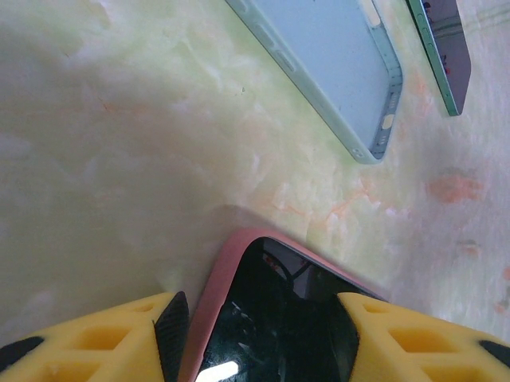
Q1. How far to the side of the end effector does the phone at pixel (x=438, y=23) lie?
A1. Right: 13.8 cm.

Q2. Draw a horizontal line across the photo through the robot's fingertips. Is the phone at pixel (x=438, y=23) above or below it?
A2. Above.

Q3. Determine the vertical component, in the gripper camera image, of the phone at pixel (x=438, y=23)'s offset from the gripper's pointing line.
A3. Up: 6.9 cm.

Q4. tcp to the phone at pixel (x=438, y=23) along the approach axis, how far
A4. 20.8 cm.

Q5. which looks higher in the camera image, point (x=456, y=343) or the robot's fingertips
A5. The robot's fingertips.

